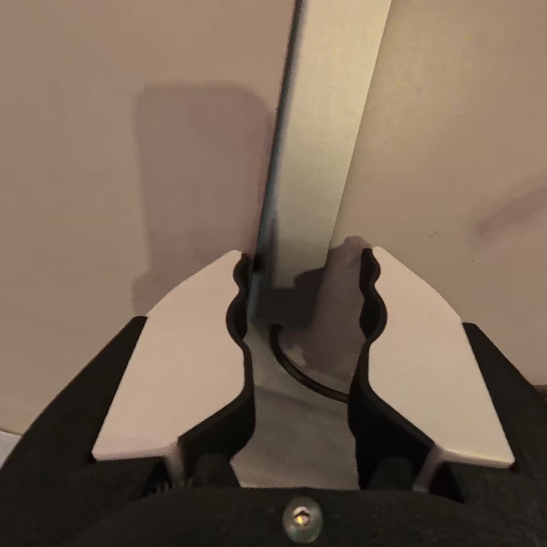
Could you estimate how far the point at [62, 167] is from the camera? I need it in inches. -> The point at [62, 167] sits about 5.5 inches away.
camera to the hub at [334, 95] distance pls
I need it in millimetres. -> About 119 millimetres.
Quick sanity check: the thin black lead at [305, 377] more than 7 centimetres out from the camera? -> yes
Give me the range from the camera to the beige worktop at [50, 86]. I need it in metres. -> The camera is 0.129 metres from the beige worktop at [50, 86].
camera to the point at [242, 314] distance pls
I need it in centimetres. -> Looks like 10.8 centimetres.
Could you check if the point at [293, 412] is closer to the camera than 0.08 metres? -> no
